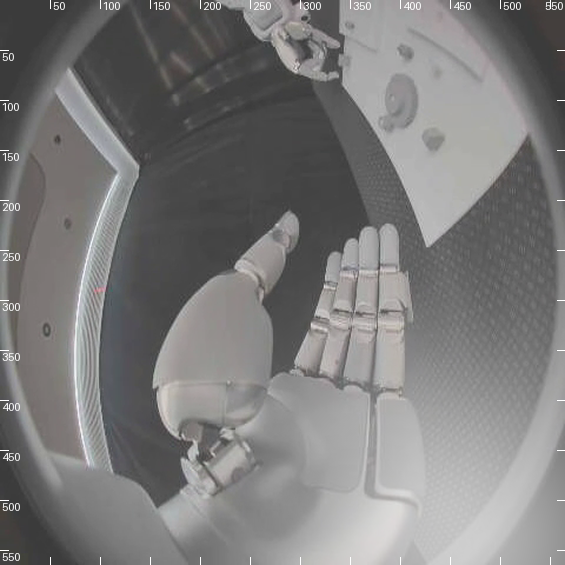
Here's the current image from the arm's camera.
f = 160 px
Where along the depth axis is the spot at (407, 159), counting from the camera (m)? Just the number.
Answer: 0.147
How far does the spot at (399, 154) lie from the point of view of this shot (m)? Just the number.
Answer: 0.160
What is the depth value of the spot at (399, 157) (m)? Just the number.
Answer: 0.161
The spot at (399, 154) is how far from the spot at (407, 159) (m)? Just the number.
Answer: 0.020
